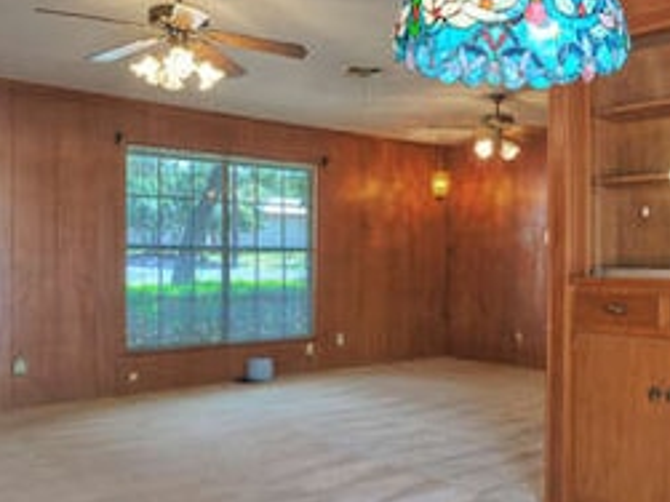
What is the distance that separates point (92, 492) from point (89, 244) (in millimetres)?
3119

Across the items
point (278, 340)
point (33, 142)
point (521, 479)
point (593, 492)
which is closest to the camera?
point (593, 492)

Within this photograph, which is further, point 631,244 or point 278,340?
point 278,340

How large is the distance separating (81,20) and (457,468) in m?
3.42

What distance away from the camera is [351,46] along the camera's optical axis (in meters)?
4.97

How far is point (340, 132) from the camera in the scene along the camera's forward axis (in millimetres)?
8138

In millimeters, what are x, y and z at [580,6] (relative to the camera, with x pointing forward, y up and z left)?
(1366, 473, -477)

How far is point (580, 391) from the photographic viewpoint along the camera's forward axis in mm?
3147

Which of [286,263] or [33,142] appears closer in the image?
[33,142]

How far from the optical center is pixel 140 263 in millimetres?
7101

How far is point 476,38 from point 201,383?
6.28 meters

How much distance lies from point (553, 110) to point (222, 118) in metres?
4.64

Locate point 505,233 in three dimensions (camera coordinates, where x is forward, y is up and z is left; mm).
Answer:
(8102, 197, -1957)

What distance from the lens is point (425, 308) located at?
8.77 m

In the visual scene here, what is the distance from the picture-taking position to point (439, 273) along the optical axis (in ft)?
29.0

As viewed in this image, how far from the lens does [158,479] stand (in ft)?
13.9

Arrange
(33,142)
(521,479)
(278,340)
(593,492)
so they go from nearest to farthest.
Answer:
(593,492)
(521,479)
(33,142)
(278,340)

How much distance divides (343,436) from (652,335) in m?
2.60

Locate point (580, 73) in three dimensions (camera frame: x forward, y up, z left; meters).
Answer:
(1.50, 0.38, -0.52)

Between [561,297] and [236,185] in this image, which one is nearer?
[561,297]

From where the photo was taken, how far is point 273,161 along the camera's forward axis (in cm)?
775

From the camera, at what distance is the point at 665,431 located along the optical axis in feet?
9.11

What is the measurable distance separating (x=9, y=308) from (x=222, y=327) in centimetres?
180
